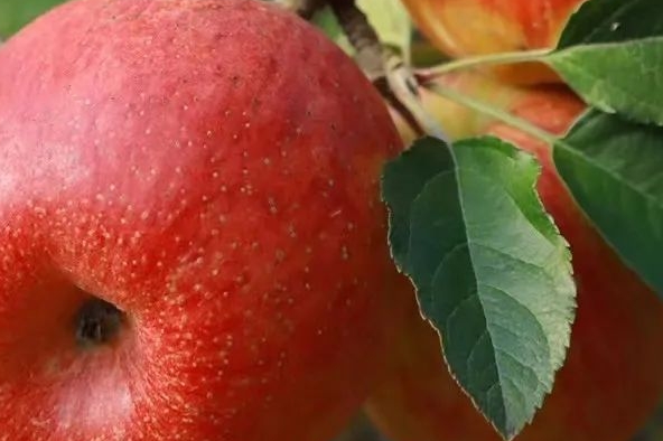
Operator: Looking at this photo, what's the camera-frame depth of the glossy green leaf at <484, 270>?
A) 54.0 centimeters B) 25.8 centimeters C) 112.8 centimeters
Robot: B
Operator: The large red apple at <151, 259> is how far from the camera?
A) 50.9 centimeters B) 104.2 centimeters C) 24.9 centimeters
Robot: C
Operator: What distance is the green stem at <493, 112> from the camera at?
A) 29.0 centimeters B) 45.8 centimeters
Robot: A
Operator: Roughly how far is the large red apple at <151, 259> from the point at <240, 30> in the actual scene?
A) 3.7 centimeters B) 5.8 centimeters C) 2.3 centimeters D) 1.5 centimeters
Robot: A
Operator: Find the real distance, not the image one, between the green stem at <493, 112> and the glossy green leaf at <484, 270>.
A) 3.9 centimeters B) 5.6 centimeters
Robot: A
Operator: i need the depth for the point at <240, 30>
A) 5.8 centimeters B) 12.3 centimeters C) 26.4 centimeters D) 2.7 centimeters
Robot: C
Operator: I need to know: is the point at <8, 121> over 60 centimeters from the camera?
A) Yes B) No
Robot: B
